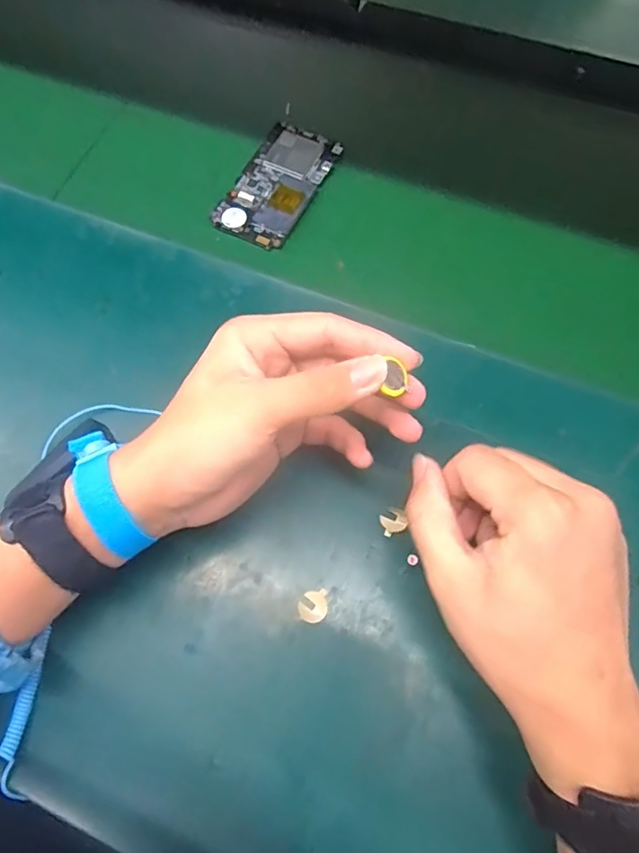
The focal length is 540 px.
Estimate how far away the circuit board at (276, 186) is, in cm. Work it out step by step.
Edge pixels: (311, 132), (241, 238)
Actual span ≈ 10.7 cm
Span in the image = √((311 − 241)² + (238 − 132)²) = 127 px
Distance = focal length × actual span ÷ span in the image = 540 × 10.7 ÷ 127 = 45.5 cm
